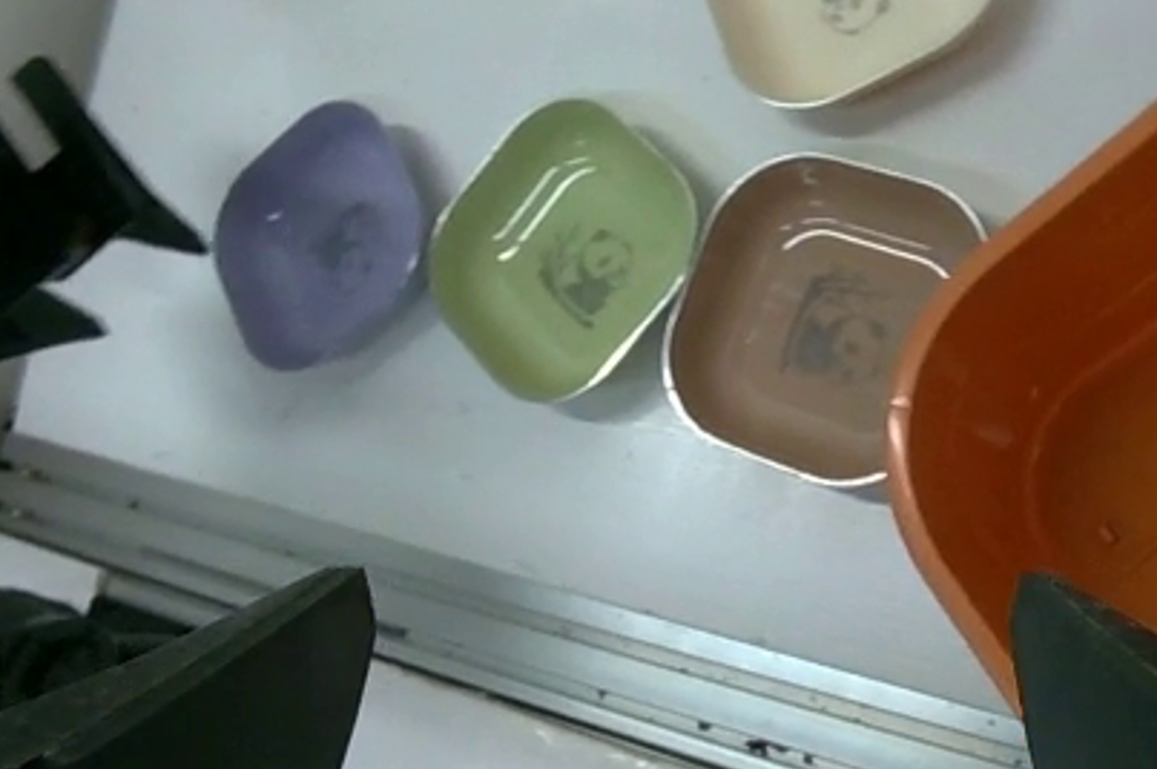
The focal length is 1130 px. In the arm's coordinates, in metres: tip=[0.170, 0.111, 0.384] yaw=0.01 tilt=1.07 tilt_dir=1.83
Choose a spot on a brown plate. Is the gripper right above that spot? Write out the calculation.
Brown plate: pixel (828, 251)
Where the gripper would land: (1088, 608)
Offset right in the picture ~ -0.114 m
Offset up in the picture ~ 0.174 m
Picture right, in the arm's axes = (cos(yaw), sin(yaw)) = (cos(0.01), sin(0.01)) = (1.000, 0.010)
Picture up, in the arm's axes = (-sin(yaw), cos(yaw)) = (-0.010, 1.000)
Move = offset right * picture right + offset up * picture up = -0.114 * (1.000, 0.010) + 0.174 * (-0.010, 1.000) = (-0.116, 0.173) m
New position = tip + move = (0.170, 0.111) + (-0.116, 0.173) = (0.054, 0.284) m
Distance to move = sqrt((-0.116)**2 + 0.173**2) = 0.208 m
Lined up (within 0.02 m)? 0.208 >= 0.02, so no
